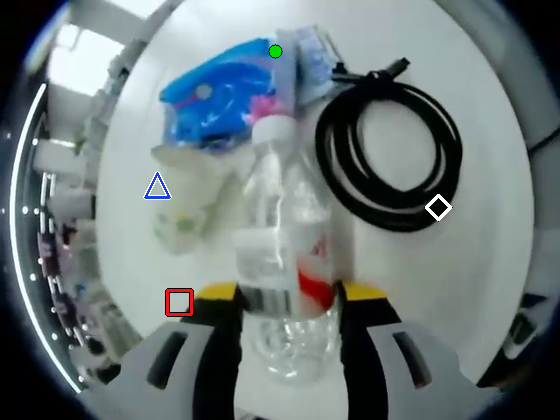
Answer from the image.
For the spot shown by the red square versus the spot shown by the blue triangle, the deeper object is the spot shown by the red square.
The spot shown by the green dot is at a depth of 10.4 cm.
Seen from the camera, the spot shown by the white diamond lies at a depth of 9.1 cm.
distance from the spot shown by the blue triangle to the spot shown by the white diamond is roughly 18.7 cm
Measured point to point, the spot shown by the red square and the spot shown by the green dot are 29.3 cm apart.
